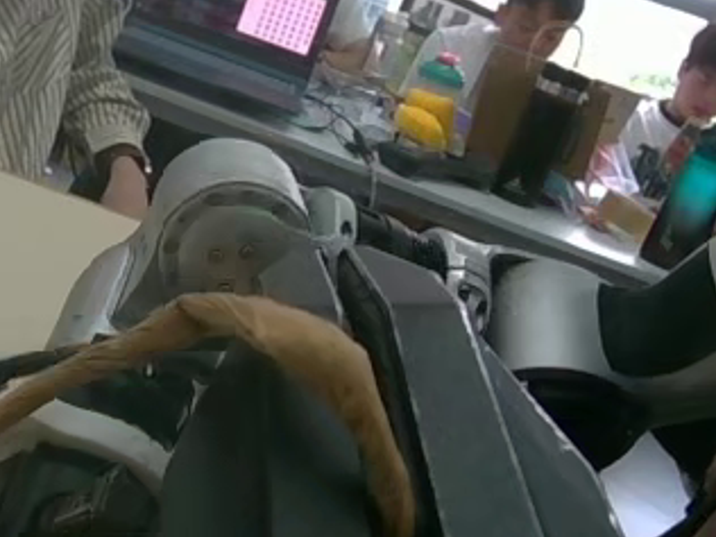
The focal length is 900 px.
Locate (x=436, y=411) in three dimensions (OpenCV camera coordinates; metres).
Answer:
(0.005, 0.010, 0.068)

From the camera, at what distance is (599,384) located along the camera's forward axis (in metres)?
0.342

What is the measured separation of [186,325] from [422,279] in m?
0.024

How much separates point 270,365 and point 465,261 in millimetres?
292

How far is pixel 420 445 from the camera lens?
6.5cm

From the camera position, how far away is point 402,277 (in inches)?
3.34

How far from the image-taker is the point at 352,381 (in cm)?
6.5

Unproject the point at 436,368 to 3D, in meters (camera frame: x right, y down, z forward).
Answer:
(0.006, 0.008, 0.072)

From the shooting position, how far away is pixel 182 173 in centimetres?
24.1

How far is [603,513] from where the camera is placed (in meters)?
0.068

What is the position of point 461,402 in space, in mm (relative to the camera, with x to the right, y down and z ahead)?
(7, 10, 69)

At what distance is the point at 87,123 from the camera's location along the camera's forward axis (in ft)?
3.530

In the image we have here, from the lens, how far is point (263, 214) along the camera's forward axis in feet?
0.747

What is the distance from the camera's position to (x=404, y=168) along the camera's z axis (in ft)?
4.285
